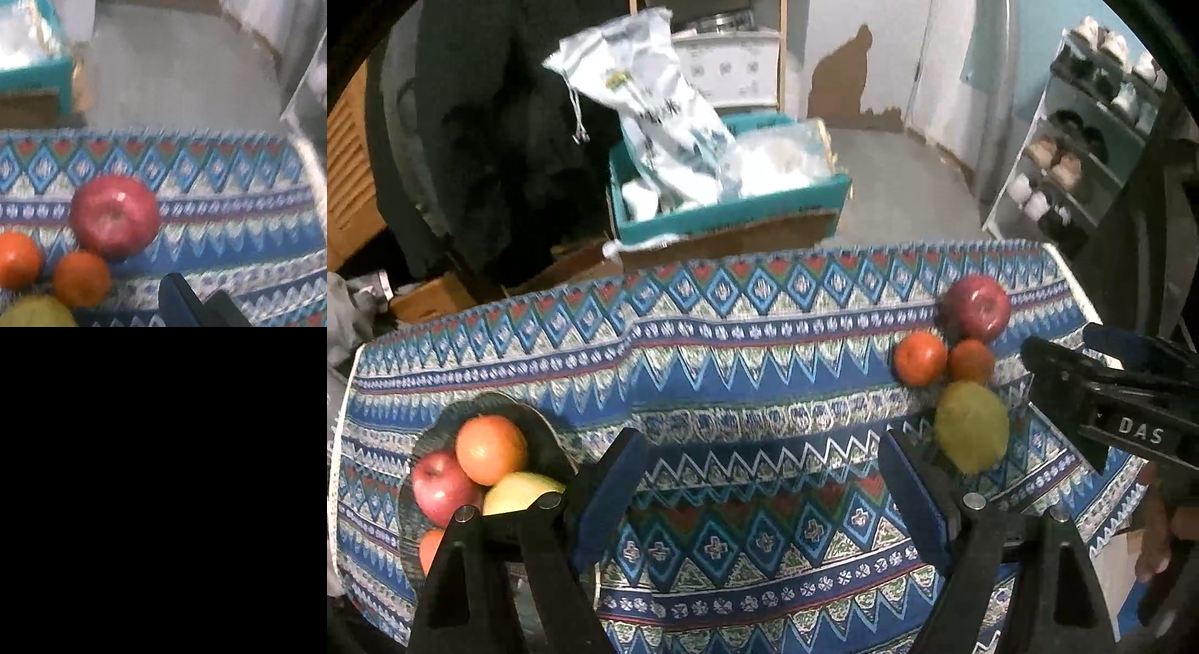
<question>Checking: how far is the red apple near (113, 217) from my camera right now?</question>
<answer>9.0 inches</answer>
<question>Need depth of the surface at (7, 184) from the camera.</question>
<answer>10.4 inches</answer>
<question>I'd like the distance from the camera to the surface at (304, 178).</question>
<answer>14.2 inches</answer>
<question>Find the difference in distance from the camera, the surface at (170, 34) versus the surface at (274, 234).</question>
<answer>39.9 inches</answer>
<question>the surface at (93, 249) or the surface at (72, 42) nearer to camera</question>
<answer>The surface at (93, 249)</answer>
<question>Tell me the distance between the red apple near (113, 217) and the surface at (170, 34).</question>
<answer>49.9 inches</answer>
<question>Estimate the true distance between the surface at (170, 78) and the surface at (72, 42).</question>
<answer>15.1 inches</answer>
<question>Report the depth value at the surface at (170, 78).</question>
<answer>43.6 inches</answer>
